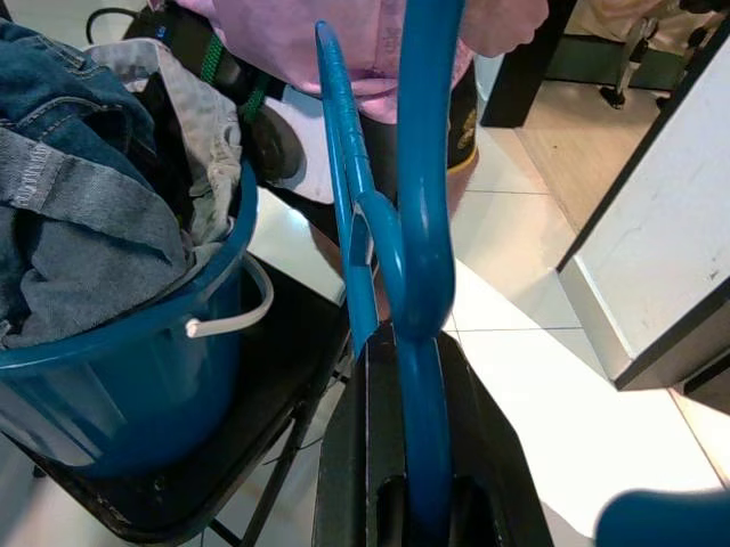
In terms of distance to the camera, between the surface at (686, 258) and the surface at (181, 194) the larger belongs to the surface at (686, 258).
Between the surface at (665, 233) and the surface at (594, 296), the one closer to the camera is the surface at (665, 233).
The range from the camera to the surface at (230, 222) is 37.4 cm.
Comparing the surface at (75, 305) and the surface at (355, 494), the smaller distance from the camera belongs to the surface at (355, 494).
The surface at (665, 233) and the surface at (181, 194) are 99.2 cm apart.
